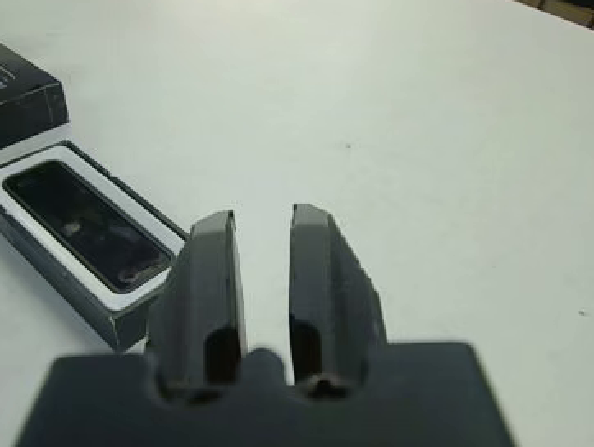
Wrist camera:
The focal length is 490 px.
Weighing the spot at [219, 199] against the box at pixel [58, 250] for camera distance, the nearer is the box at pixel [58, 250].
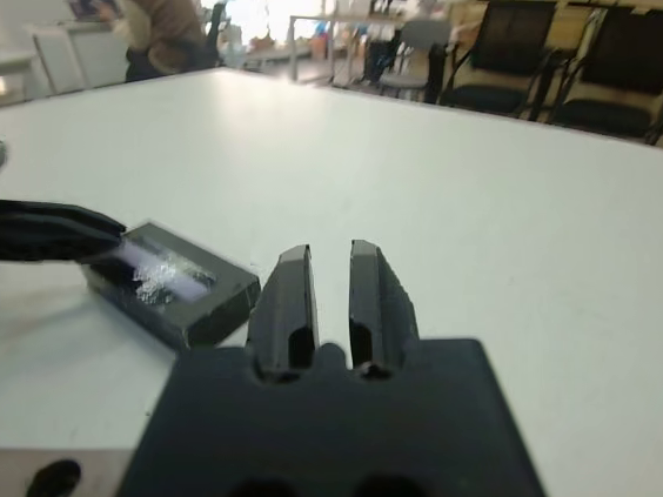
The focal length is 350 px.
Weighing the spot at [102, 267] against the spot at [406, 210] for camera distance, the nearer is the spot at [102, 267].
